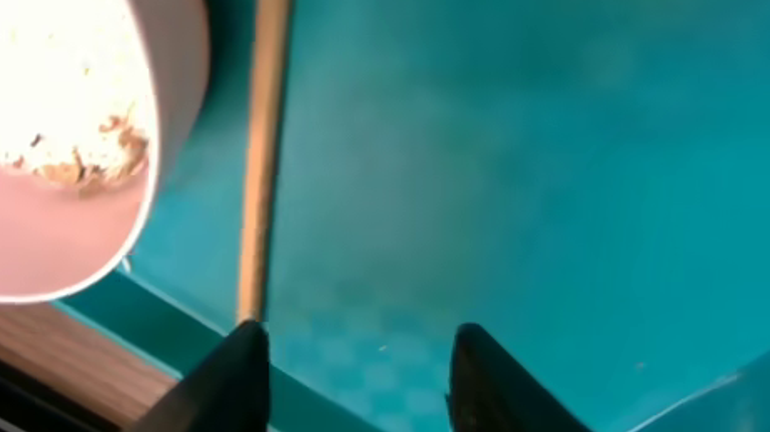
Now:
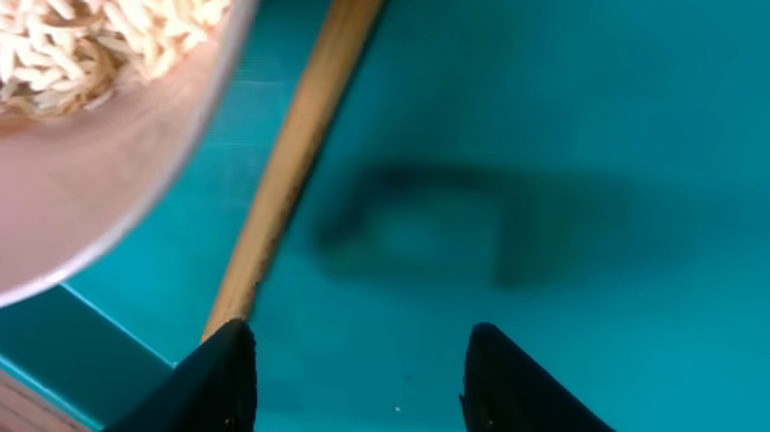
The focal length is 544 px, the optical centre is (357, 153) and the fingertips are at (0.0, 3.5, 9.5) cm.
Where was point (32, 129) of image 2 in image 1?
[106, 190]
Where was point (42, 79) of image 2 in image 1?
[105, 161]
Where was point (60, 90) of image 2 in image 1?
[115, 166]
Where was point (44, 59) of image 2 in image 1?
[104, 150]
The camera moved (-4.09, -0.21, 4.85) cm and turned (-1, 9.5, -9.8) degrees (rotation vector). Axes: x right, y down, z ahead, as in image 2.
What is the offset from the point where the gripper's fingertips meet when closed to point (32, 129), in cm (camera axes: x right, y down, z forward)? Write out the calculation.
Match in image 1: (106, 190)
Lens distortion: small
Corrected for the turn = (106, 190) rotated by (1, -9.5, 9.8) degrees = (-15, 128)
Disparity in x = -15 - 32 = -47 px
Pixels from centre = -15 - 357 = -372 px
Depth = (focal length * move right - pixels from centre * move ahead) / disparity = (544 * (-4.09) - (-372) * 4.85) / (-47) = (-2224.96 - (-1804.2)) / (-47) = -420.76 / (-47) = 9.0 cm
Right of the camera = (x - centre x) * depth / focal length = (32 - 357) * 9.0 / 544 = -5.4 cm
Down from the camera = (y - centre y) * depth / focal length = (129 - 153) * 9.0 / 544 = -0.4 cm
From the fingertips = (right, down, depth) - fingertips = (-5.4, -0.4, 9.0) - (0.0, 3.5, 9.5) = (-5.4, -3.9, -0.5) cm
Between the fingers? no
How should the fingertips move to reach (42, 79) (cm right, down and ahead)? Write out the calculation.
Match in image 1: (105, 161)
Lens distortion: small
Corrected for the turn = (105, 161) rotated by (1, -9.5, 9.8) degrees = (-11, 96)
Disparity in x = -11 - 42 = -53 px
Pixels from centre = -11 - 357 = -368 px
Depth = (focal length * move right - pixels from centre * move ahead) / disparity = (544 * (-4.09) - (-368) * 4.85) / (-53) = (-2224.96 - (-1784.8)) / (-53) = -440.16 / (-53) = 8.3 cm
Right of the camera = (x - centre x) * depth / focal length = (42 - 357) * 8.3 / 544 = -4.8 cm
Down from the camera = (y - centre y) * depth / focal length = (79 - 153) * 8.3 / 544 = -1.1 cm
From the fingertips = (right, down, depth) - fingertips = (-4.8, -1.1, 8.3) - (0.0, 3.5, 9.5) = (-4.8, -4.6, -1.2) cm
Between the fingers? no
